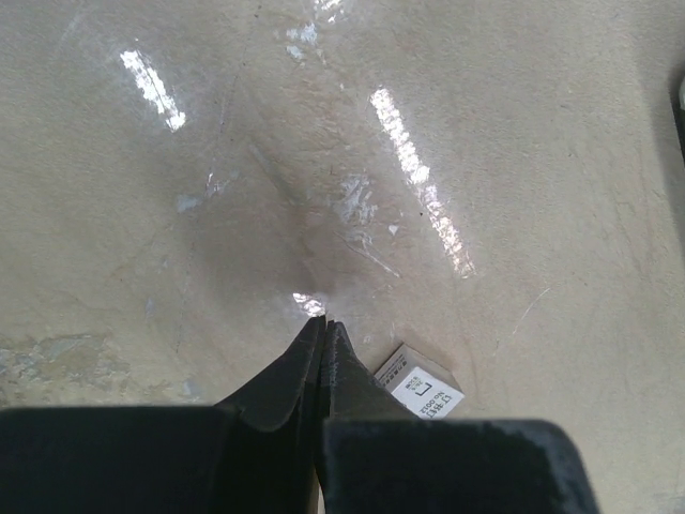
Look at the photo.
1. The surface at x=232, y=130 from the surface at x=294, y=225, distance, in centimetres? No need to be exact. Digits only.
4
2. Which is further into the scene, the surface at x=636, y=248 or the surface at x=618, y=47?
surface at x=636, y=248
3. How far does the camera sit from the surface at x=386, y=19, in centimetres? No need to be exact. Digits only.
13
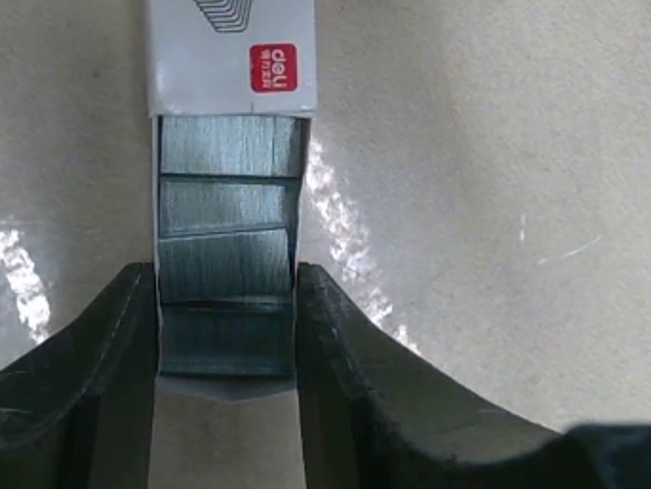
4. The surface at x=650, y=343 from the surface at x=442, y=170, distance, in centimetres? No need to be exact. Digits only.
6
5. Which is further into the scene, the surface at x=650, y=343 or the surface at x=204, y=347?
surface at x=650, y=343
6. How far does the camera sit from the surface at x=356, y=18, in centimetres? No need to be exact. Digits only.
15
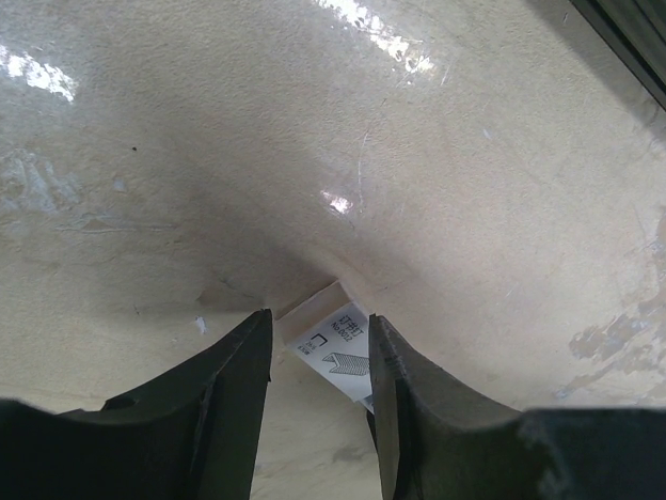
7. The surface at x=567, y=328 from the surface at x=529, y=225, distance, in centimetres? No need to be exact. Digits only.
10
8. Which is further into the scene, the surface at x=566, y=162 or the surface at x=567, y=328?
surface at x=567, y=328
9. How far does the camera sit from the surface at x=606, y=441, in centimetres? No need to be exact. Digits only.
3
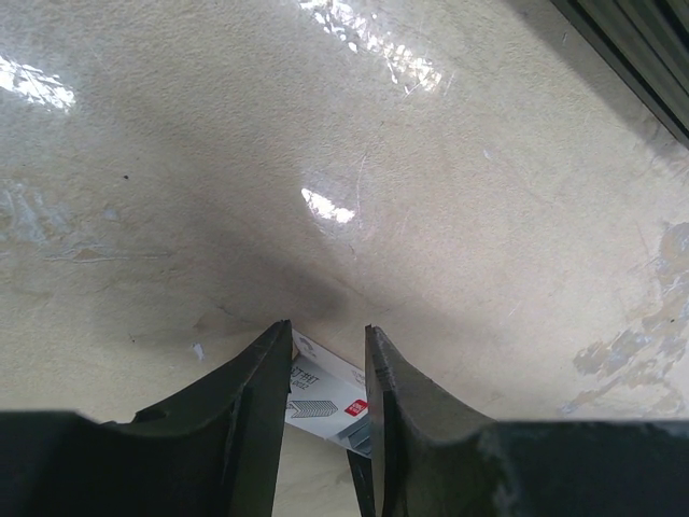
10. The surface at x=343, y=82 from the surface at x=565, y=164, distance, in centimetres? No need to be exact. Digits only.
10
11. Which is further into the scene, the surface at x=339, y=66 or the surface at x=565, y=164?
surface at x=565, y=164
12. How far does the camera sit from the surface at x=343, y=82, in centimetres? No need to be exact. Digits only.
12
